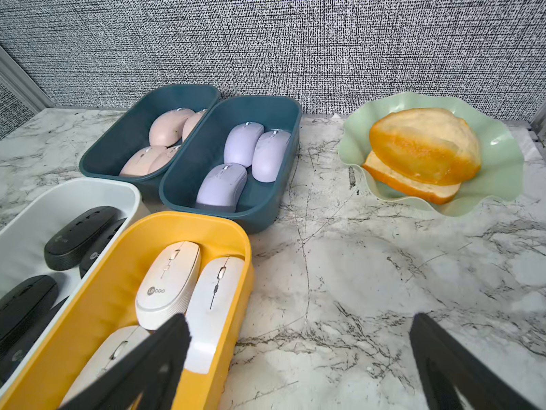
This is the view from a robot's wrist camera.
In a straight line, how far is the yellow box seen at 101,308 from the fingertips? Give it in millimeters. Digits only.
269

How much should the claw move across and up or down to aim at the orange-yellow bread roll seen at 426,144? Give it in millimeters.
152 right, 18 up

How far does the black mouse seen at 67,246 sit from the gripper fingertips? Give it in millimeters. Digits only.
374

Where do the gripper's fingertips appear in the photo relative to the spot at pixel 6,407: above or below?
above

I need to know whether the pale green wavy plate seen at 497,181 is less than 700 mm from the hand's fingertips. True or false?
true

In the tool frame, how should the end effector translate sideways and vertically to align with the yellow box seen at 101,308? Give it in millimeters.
216 left, 119 down

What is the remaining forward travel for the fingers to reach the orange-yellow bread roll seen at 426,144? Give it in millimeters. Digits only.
221

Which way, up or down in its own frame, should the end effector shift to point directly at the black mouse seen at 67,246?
down

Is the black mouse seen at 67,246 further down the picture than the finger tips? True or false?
false

